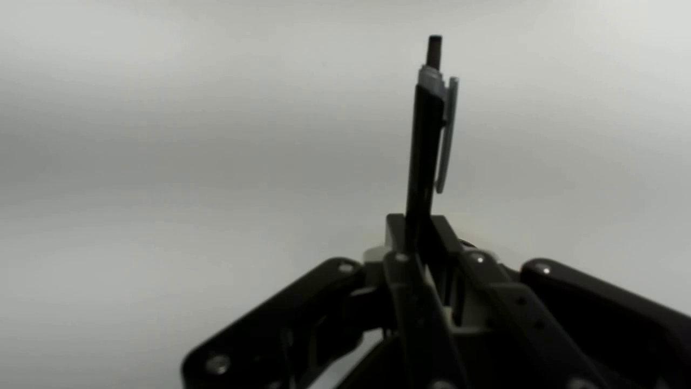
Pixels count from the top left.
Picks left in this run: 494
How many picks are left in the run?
There are 494 picks left.
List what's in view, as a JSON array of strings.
["black pen with silver clip", "black gripper", "pale grey background"]
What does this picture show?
A black gripper with a black and silver pen upright at its jaws, against a plain pale grey background.
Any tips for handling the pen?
Grip the barrel gently, avoid the clip.
If you stretched a string from the surface at <246, 37> straight to the black click pen at <424, 140>, how long would it be (centimetres)?
26.8
